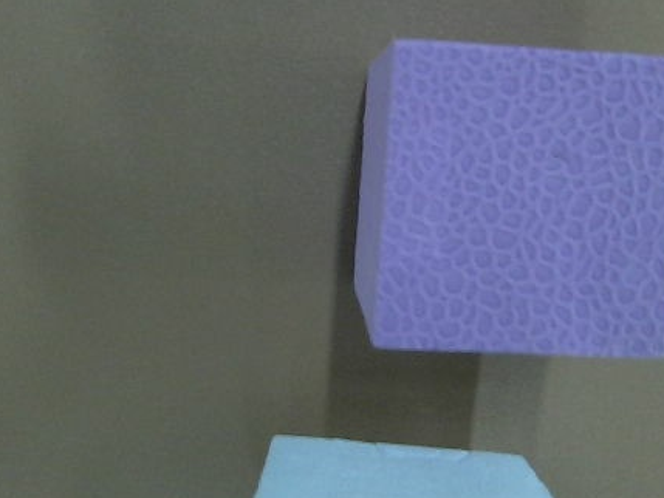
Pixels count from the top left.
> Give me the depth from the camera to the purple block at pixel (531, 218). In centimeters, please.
approx. 13.9 cm
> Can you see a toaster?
no
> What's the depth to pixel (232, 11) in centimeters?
approx. 18.7 cm
